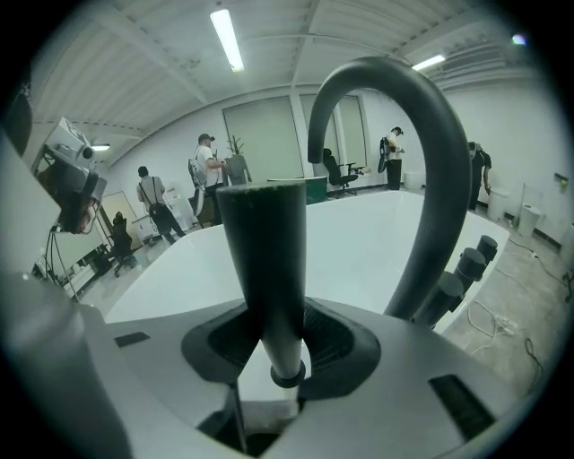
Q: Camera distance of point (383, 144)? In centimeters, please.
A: 236 centimeters
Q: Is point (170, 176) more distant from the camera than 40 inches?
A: Yep
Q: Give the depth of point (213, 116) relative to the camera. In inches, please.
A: 83 inches
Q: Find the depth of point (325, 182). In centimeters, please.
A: 251 centimeters
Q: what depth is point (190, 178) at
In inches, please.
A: 102 inches
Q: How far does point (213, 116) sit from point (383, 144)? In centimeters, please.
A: 372 centimeters
